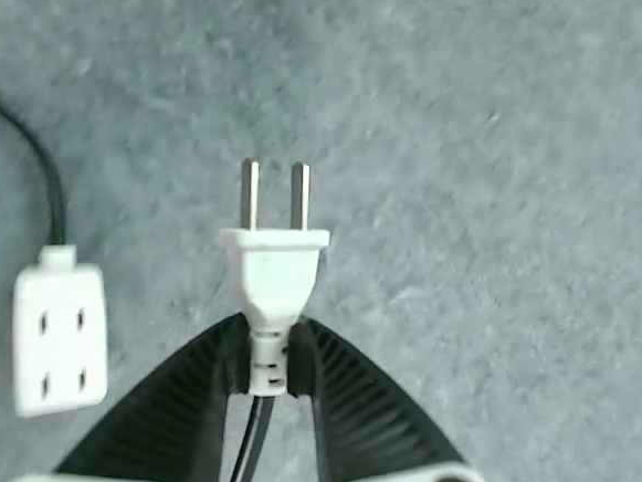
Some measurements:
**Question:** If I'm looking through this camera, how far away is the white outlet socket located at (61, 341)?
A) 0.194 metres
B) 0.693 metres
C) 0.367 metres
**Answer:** A

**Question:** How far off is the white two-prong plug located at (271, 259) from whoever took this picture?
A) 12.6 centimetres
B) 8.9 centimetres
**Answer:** A

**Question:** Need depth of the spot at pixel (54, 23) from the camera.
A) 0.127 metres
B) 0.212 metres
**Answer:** B

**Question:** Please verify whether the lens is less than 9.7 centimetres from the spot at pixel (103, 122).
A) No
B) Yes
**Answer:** A

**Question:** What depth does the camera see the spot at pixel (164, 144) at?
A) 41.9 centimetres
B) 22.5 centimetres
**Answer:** B

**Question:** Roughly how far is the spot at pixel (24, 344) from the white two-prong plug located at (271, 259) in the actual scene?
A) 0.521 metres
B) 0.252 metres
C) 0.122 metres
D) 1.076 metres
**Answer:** C

